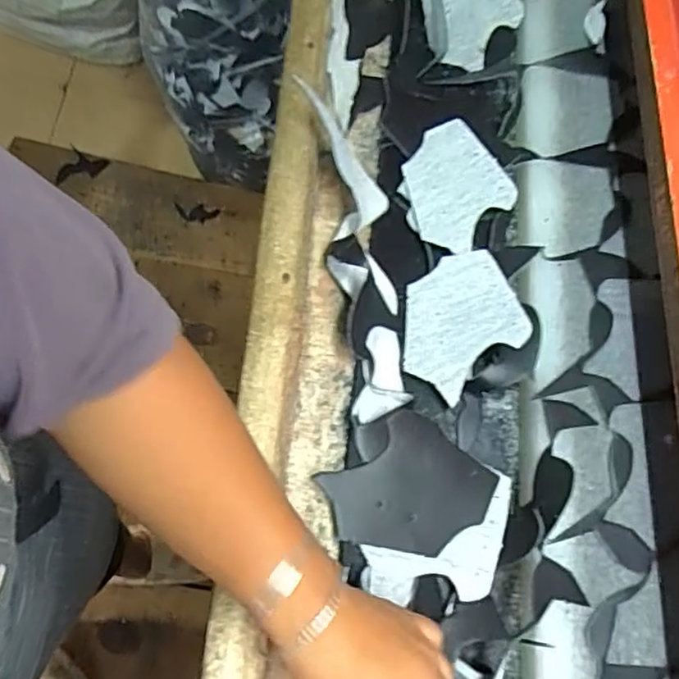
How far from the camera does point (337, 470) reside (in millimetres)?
479

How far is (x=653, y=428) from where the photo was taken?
0.524 metres

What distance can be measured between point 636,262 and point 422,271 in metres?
0.190

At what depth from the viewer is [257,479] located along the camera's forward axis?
1.192ft

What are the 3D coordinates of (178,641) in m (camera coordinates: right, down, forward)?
(-0.298, 0.559, 1.199)

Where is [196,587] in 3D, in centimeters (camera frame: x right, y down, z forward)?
(-27.7, 48.0, 125.3)

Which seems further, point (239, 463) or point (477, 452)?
point (477, 452)

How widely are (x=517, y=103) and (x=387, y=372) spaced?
32.2 centimetres

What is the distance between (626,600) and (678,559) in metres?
0.057

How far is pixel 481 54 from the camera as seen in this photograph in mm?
664

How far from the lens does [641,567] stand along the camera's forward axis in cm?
47.4

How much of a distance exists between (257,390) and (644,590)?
0.314 meters

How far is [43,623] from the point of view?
53.0 cm

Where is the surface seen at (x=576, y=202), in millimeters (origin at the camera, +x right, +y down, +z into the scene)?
(214, -124, 584)

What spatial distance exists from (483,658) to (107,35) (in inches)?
63.47

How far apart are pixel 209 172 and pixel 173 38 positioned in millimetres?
348

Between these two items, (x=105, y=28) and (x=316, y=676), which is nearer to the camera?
(x=316, y=676)

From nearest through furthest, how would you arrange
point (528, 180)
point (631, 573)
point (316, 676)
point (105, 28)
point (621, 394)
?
point (316, 676) < point (631, 573) < point (621, 394) < point (528, 180) < point (105, 28)

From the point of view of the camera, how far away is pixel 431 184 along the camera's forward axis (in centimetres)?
59.0

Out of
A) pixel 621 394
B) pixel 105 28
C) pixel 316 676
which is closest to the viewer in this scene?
pixel 316 676

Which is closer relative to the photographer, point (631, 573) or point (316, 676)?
point (316, 676)

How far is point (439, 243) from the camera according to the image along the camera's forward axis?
57.4 centimetres

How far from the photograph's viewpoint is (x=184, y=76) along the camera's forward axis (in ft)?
4.204
